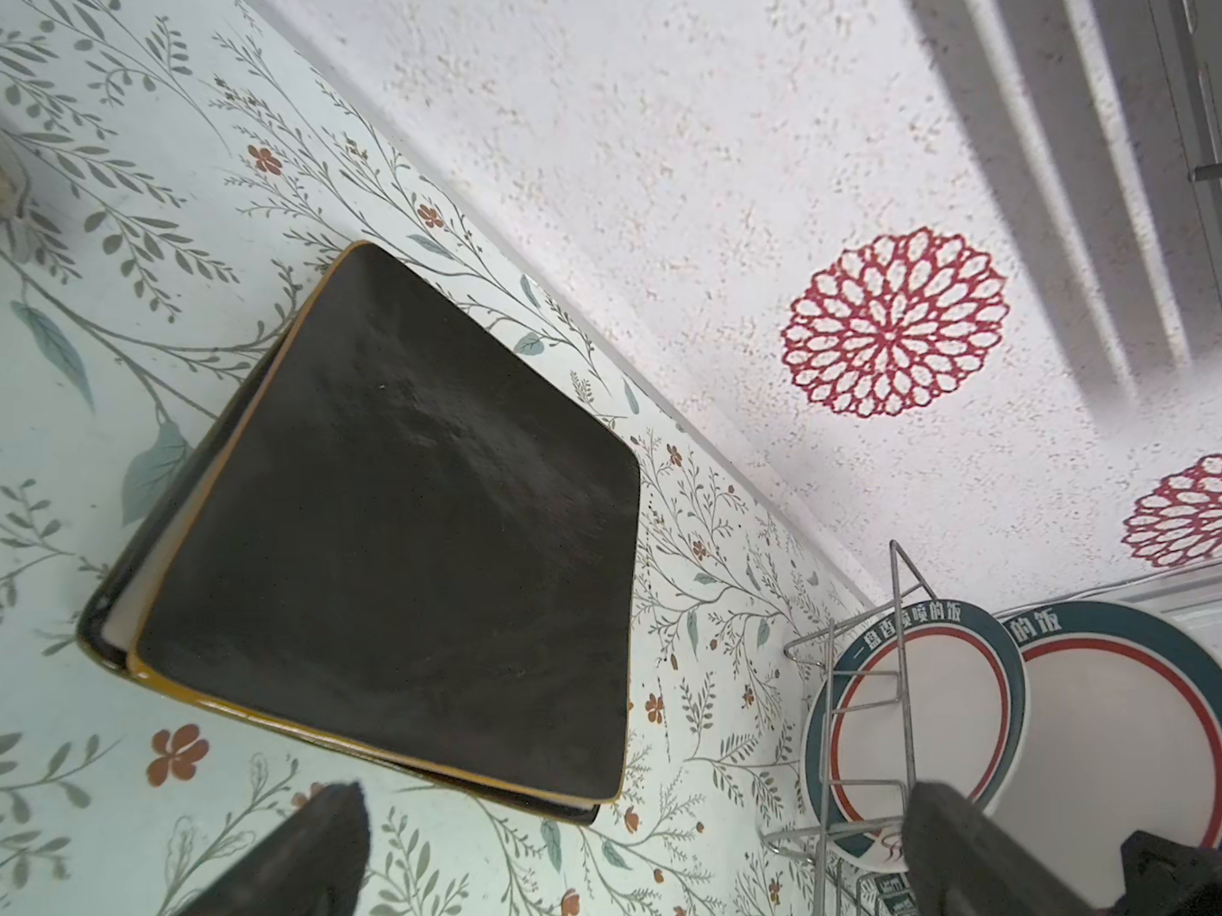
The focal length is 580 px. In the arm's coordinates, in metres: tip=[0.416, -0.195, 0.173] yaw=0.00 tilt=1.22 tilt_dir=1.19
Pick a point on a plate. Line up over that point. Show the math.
Plate: at (970, 702)
Going straight down, the gripper lands at: (257, 864)
Error right in the image ~ 0.344 m
Error up in the image ~ 0.085 m
Image right, in the arm's axes = (cos(yaw), sin(yaw)) = (cos(0.00), sin(0.00)) = (1.000, 0.000)
Image up, in the arm's axes = (-sin(yaw), cos(yaw)) = (0.000, 1.000)
Move = error right * image right + error up * image up = 0.344 * (1.000, 0.000) + 0.085 * (0.000, 1.000) = (0.344, 0.085) m
Goal = tip + move = (0.416, -0.195) + (0.344, 0.085) = (0.760, -0.110) m
Distance to move = sqrt(0.344**2 + 0.085**2) = 0.354 m
Lined up already (within 0.02 m)? 0.354 >= 0.02, so no
